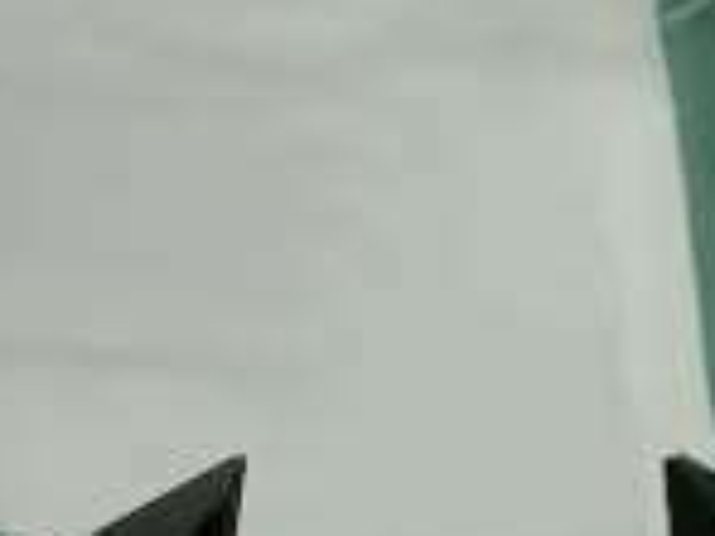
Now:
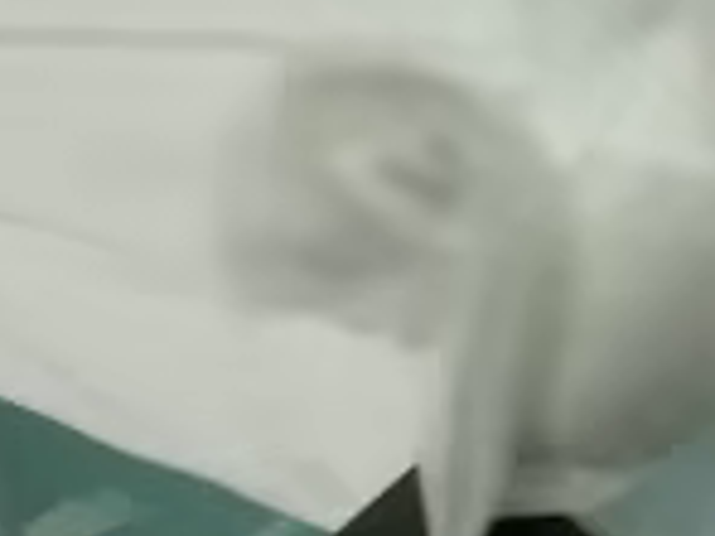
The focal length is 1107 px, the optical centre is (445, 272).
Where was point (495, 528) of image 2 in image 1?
on the gripper
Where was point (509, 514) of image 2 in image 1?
on the gripper
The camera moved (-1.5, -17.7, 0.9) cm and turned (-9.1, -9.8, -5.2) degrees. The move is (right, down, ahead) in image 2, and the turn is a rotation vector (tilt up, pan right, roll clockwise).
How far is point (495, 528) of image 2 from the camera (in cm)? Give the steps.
Match in image 1: it moves with the camera, so can't triangulate
Estimated depth ≈ 16.2 cm
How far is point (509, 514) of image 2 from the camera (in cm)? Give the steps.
Match in image 1: it moves with the camera, so can't triangulate
Estimated depth ≈ 16.8 cm
